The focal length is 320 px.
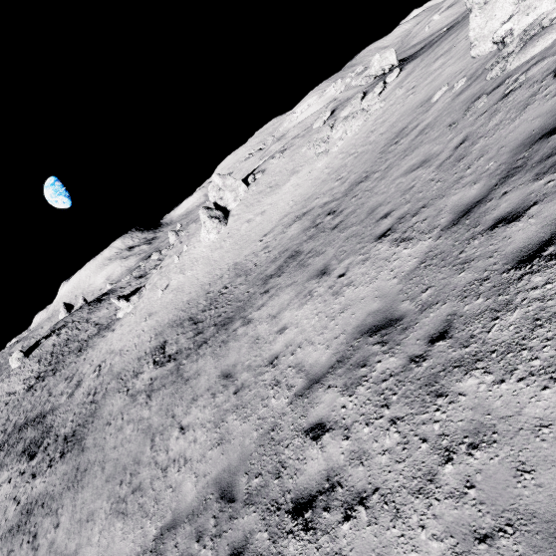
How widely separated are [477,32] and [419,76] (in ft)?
16.6

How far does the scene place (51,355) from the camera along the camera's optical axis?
48.0 meters

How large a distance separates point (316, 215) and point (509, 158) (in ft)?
32.5

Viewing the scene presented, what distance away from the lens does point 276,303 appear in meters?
11.0

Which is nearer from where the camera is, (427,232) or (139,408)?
(427,232)

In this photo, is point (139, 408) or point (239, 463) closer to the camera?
point (239, 463)

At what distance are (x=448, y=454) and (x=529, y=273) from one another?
7.06 feet

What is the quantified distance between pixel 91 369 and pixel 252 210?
19.8 m

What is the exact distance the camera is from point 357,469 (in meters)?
3.91

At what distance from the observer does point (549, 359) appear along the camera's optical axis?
2868 mm

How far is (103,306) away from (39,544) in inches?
1956

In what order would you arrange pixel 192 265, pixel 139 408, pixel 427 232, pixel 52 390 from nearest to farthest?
pixel 427 232, pixel 139 408, pixel 192 265, pixel 52 390

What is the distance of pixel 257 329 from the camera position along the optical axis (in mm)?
10836

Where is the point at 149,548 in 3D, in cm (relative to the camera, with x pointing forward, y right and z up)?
(667, -266, -560)

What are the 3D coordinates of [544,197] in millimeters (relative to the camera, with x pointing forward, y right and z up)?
(4240, 3490, 1058)

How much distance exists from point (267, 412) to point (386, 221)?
5452 millimetres

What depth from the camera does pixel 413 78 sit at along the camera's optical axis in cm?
1674

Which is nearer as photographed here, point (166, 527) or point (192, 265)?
point (166, 527)

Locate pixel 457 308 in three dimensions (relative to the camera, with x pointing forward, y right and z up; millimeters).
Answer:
(4199, 2329, -388)

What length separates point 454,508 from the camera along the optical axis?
2768 mm

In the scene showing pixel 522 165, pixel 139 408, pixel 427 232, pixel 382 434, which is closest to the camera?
pixel 382 434

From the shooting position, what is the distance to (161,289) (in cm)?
2892

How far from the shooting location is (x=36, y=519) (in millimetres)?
12917
